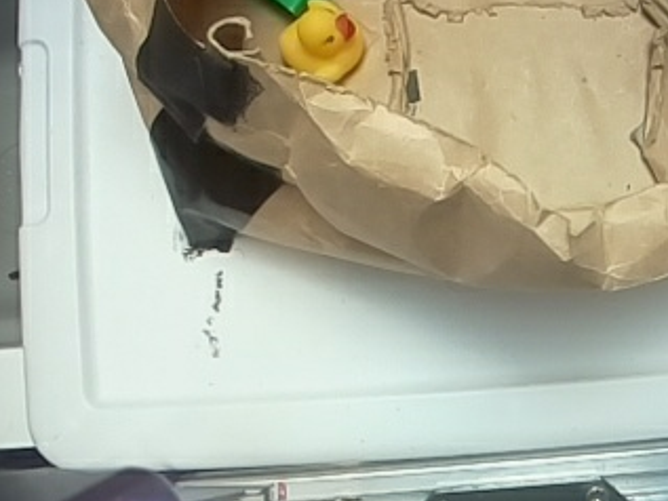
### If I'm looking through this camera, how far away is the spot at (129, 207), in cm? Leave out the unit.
30.0

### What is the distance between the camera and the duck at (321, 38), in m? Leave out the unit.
0.273

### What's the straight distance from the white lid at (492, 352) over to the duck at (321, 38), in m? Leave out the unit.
0.139

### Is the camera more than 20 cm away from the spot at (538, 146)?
Yes.

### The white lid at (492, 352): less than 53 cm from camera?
Yes.

